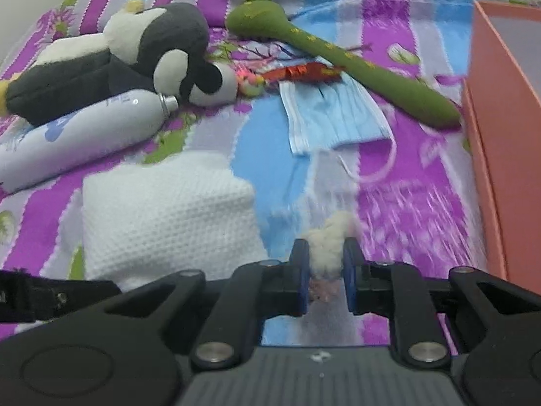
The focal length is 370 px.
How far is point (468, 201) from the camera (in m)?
0.252
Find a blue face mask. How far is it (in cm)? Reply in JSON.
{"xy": [334, 114], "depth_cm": 36.6}
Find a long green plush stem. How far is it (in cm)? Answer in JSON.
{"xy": [258, 19], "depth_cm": 53.8}
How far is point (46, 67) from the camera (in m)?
0.339
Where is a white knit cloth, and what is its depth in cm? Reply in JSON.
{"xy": [176, 214], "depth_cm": 18.9}
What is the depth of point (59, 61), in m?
0.349
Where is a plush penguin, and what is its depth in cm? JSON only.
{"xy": [154, 50], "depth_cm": 40.1}
